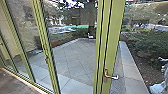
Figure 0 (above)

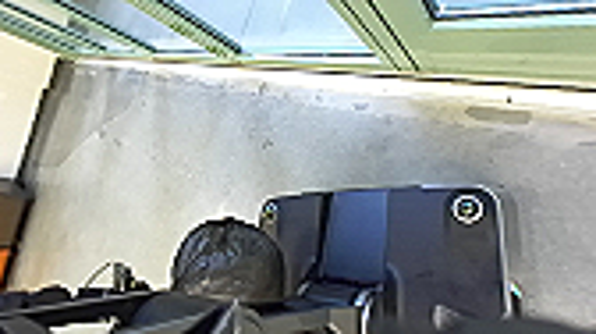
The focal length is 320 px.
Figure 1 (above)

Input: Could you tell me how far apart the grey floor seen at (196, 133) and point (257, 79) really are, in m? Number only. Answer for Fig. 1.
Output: 0.47
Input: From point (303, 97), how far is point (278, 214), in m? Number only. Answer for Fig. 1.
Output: 0.54
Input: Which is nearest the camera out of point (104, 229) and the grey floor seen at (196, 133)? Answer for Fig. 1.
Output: grey floor seen at (196, 133)
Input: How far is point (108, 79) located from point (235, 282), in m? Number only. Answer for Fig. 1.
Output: 2.61
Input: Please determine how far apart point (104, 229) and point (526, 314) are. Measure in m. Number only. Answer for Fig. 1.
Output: 2.32
